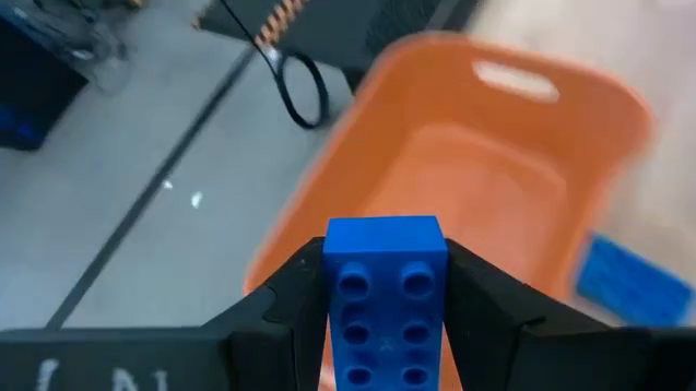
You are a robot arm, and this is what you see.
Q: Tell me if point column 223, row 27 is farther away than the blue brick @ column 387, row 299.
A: Yes
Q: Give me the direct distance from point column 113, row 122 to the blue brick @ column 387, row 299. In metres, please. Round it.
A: Estimated: 2.1 m.
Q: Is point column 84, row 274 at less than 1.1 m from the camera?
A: No
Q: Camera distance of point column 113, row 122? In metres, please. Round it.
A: It's about 1.8 m away.
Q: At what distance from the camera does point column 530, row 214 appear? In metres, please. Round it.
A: 0.2 m, roughly.
